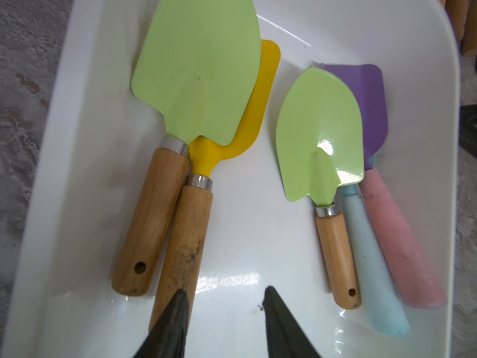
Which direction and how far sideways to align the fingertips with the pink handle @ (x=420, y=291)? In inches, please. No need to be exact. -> right by 5 inches
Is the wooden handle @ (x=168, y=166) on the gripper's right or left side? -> left
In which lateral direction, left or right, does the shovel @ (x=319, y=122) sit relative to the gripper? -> right
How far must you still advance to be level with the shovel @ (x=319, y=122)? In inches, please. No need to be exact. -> 4 inches
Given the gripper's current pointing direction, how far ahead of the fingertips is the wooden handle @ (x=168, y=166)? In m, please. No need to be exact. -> 0.05 meters
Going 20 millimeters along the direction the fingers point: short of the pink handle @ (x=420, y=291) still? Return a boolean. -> true
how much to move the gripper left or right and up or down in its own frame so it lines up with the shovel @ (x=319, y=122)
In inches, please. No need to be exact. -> right by 3 inches / up by 2 inches
